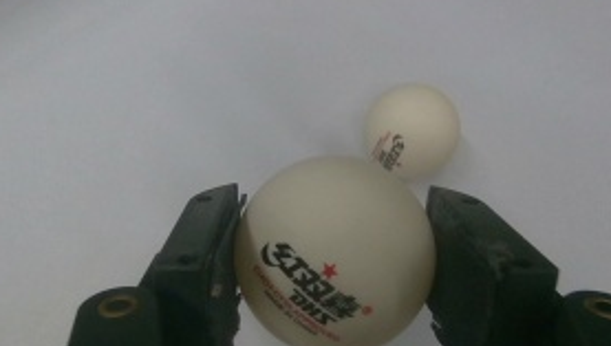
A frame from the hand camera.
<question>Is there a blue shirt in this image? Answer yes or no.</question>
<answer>No.</answer>
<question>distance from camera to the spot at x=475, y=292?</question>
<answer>2.7 inches.</answer>
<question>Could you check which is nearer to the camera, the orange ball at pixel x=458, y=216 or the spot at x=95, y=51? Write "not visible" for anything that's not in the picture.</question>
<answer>not visible</answer>
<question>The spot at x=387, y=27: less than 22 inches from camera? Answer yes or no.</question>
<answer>Yes.</answer>
